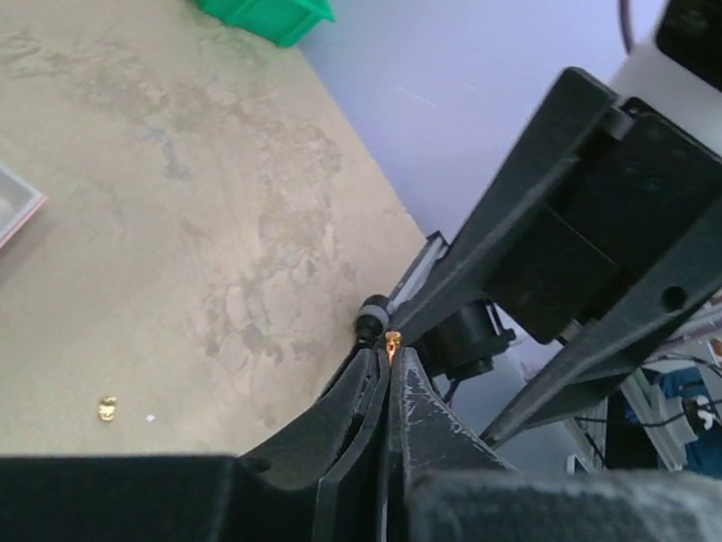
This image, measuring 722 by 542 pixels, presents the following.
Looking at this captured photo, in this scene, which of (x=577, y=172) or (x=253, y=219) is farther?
(x=253, y=219)

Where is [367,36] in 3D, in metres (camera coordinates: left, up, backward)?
(-0.012, 0.333, -0.774)

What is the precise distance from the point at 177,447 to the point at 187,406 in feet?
0.104

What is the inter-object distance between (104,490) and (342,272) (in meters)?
0.616

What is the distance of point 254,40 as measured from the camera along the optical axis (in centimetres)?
71.2

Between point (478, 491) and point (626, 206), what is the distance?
0.189 m

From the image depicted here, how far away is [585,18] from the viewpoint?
25.76 inches

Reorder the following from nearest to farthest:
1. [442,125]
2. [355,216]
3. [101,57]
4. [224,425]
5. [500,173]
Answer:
[500,173] → [224,425] → [101,57] → [355,216] → [442,125]

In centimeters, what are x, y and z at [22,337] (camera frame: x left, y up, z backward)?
(21.1, -4.2, -36.4)

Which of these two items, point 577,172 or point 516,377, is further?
point 516,377

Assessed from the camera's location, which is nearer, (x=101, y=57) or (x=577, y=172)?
(x=577, y=172)

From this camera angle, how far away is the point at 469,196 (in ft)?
2.687

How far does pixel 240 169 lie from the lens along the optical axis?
58.8 cm

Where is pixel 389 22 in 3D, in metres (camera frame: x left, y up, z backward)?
(-0.041, 0.345, -0.754)

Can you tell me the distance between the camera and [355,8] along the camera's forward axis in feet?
2.510

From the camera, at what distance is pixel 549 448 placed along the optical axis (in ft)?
2.796

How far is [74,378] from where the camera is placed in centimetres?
37.7

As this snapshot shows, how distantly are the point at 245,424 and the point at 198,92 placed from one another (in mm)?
345

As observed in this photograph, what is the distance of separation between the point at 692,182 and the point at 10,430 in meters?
0.377

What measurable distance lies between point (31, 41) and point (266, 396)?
344mm

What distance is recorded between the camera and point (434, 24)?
2.400 feet

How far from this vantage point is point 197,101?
58.2cm

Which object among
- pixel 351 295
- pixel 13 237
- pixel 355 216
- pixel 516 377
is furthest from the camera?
pixel 516 377
